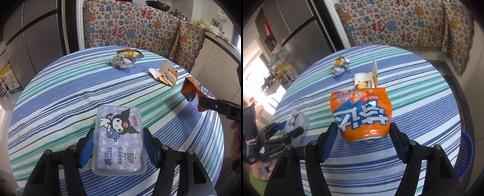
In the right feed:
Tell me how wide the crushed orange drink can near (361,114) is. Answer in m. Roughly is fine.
0.07 m
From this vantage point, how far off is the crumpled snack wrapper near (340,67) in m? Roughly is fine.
0.26 m
